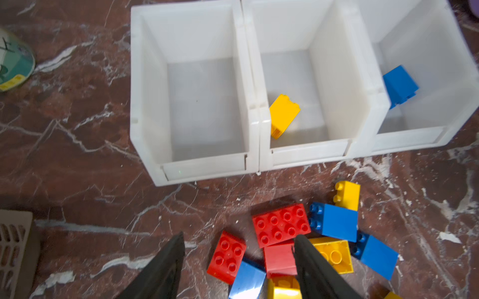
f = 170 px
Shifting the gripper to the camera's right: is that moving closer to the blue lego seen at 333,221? yes
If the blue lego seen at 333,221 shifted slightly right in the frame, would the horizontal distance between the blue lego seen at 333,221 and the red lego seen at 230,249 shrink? no
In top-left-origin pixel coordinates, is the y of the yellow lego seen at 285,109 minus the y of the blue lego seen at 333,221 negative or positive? negative
